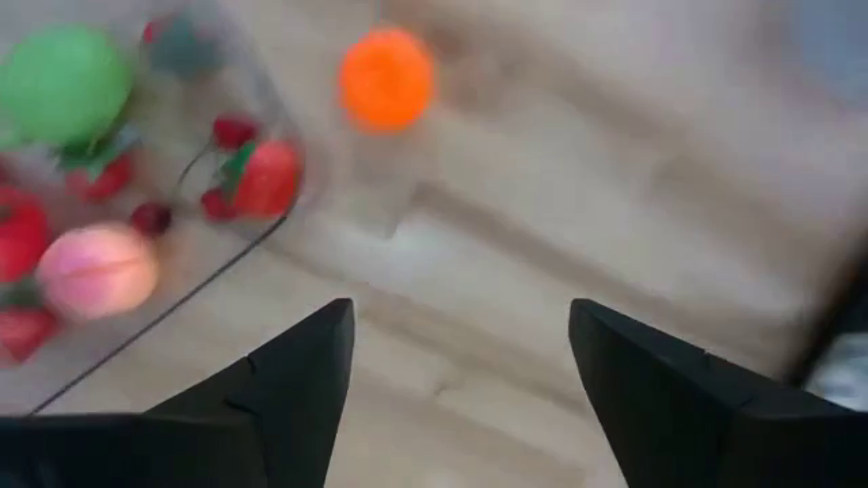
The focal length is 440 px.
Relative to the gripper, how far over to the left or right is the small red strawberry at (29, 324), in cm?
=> left 25.6
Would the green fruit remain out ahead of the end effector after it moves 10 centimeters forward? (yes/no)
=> yes
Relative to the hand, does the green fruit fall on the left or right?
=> left
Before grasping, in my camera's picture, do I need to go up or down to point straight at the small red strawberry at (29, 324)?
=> down
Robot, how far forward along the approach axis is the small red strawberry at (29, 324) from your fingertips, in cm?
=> 13.4
